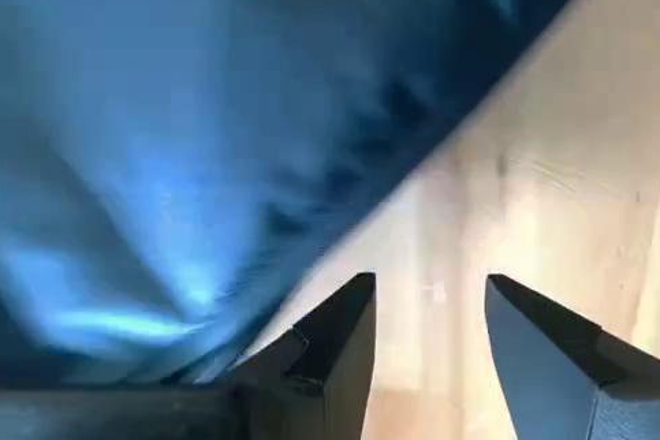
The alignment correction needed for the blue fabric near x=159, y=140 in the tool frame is eleven centimetres left and two centimetres up.
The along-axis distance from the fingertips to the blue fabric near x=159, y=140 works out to eight centimetres.
